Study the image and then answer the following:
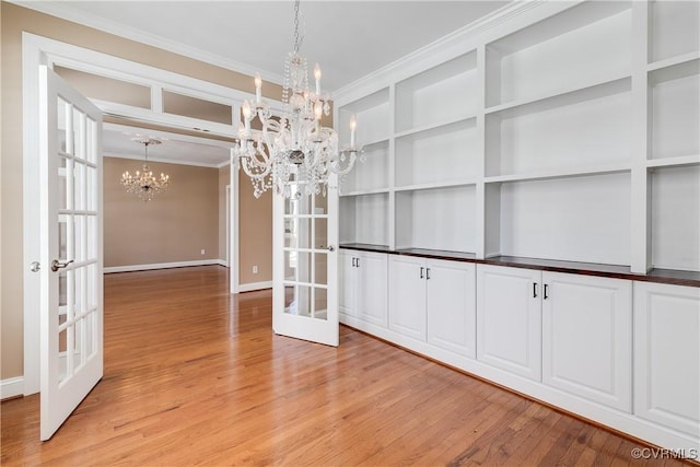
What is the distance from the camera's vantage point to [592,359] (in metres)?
2.08

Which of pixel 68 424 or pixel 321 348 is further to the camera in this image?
pixel 321 348

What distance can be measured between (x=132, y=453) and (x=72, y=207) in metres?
1.58

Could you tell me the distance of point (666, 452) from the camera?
1.81 m

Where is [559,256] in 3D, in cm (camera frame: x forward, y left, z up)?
(255, -161, -18)

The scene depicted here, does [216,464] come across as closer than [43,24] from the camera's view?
Yes

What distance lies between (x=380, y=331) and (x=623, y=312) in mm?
2131

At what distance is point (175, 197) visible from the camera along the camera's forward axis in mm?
8656

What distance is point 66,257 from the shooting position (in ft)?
7.11

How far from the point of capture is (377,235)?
13.3 feet

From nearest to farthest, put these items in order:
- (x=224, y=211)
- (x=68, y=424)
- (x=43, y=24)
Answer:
(x=68, y=424) < (x=43, y=24) < (x=224, y=211)

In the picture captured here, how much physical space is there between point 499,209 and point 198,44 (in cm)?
311

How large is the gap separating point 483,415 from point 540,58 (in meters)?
2.70

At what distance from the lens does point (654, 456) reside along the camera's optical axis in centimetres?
179

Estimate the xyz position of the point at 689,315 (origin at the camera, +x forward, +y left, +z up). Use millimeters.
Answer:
(1739, -1777, -429)

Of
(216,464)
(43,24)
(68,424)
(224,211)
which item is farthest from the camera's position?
(224,211)

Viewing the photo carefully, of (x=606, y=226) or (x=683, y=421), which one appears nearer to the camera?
(x=683, y=421)

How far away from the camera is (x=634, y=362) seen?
192 cm

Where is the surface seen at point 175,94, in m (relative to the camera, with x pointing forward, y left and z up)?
(3.16, 1.66, 1.32)

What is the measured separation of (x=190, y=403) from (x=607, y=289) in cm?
279

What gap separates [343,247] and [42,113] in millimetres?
2797

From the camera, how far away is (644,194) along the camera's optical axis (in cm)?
194

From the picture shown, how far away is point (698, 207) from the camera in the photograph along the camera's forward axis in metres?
1.95
